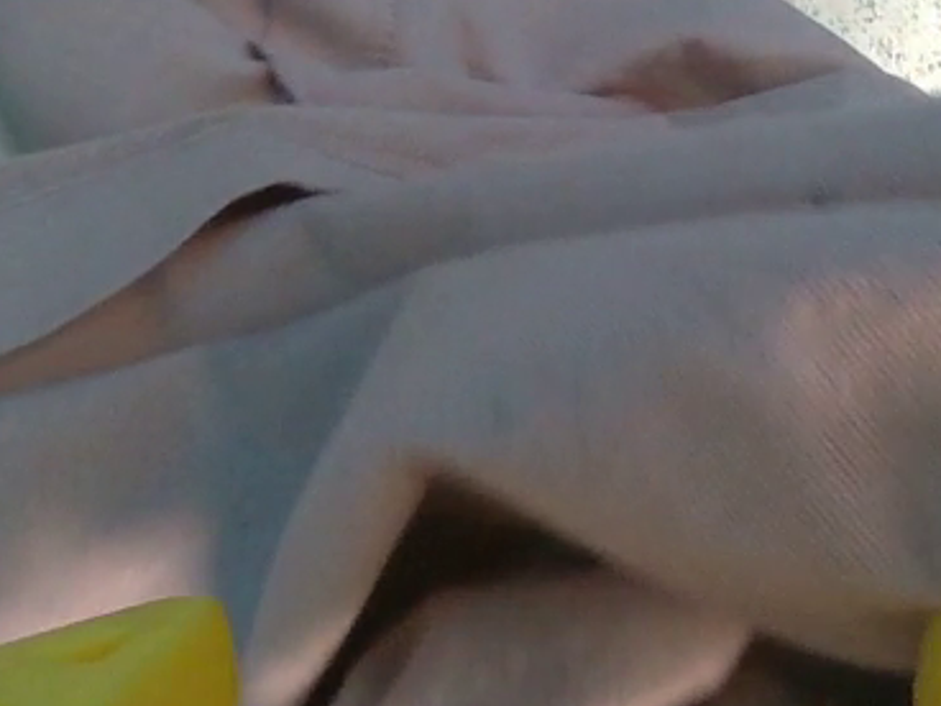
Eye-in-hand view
To center the cloth at (x=461, y=290) on the tool axis, the gripper moves 1.3 cm left and 2.3 cm up.
Ignoring sideways offset, the cloth at (x=461, y=290) is ahead of the fingertips along the tool axis by 2.9 cm.
